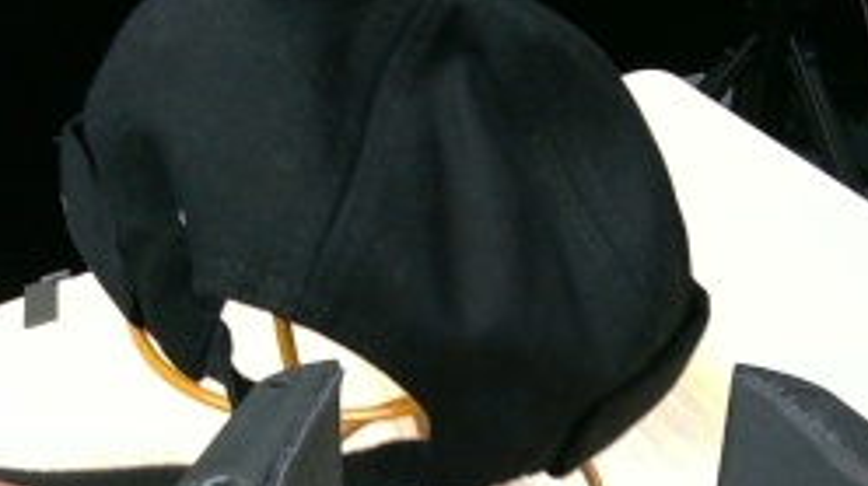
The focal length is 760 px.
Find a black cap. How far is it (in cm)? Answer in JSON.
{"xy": [418, 204], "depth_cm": 17.0}
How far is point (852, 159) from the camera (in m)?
1.42
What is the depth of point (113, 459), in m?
0.42
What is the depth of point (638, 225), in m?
0.20
